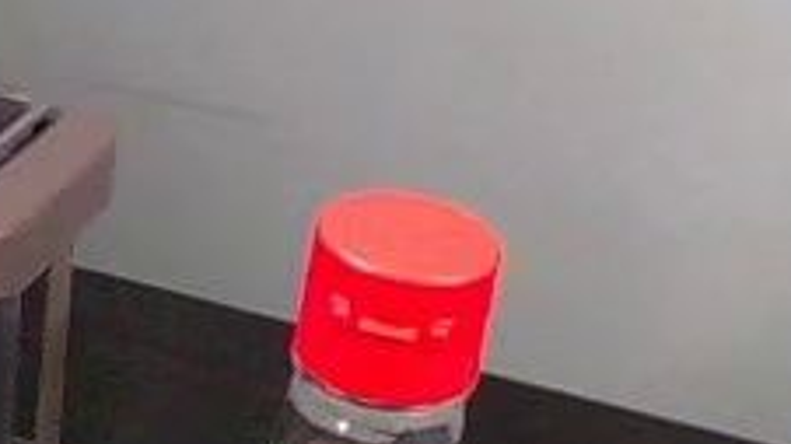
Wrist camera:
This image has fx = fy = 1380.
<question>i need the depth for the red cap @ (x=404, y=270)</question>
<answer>0.197m</answer>
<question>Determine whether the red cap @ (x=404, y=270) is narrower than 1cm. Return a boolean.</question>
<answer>false</answer>
